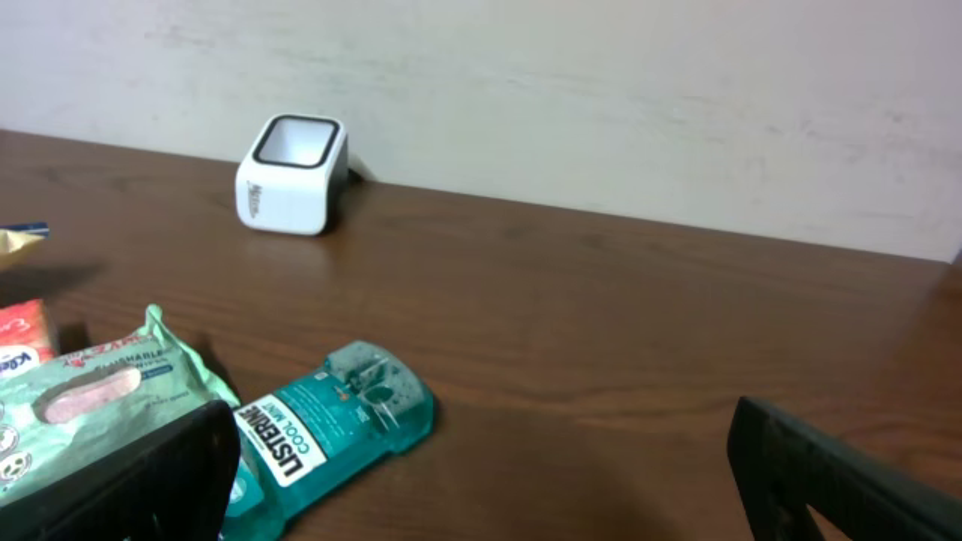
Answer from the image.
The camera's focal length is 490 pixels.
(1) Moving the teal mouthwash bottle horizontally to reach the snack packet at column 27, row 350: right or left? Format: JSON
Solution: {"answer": "left"}
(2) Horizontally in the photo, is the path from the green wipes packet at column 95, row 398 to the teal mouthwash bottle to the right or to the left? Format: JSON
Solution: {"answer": "right"}
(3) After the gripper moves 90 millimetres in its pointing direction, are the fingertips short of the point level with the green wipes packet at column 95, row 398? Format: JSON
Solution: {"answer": true}
